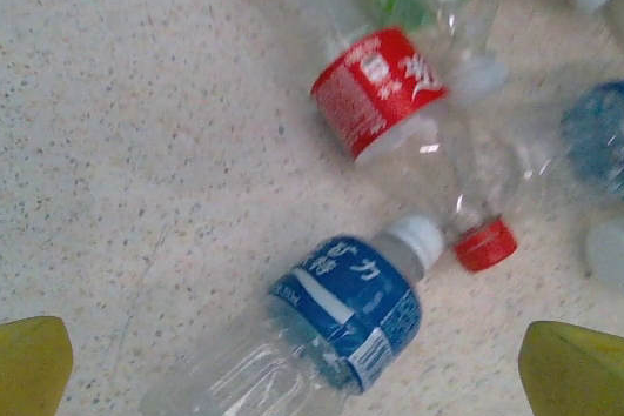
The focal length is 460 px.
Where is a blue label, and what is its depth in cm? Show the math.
Pixel: (347, 289)
Endpoints: (309, 256), (400, 351)
Apparent size = √((400 − 309)² + (351 − 256)²) = 132 px
Actual size ≈ 5.8 cm
Distance = focal length × actual size ÷ apparent size = 460 × 5.8 ÷ 132 = 20.2 cm
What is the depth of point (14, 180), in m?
0.27
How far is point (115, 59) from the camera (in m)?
0.29
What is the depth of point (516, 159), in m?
0.24
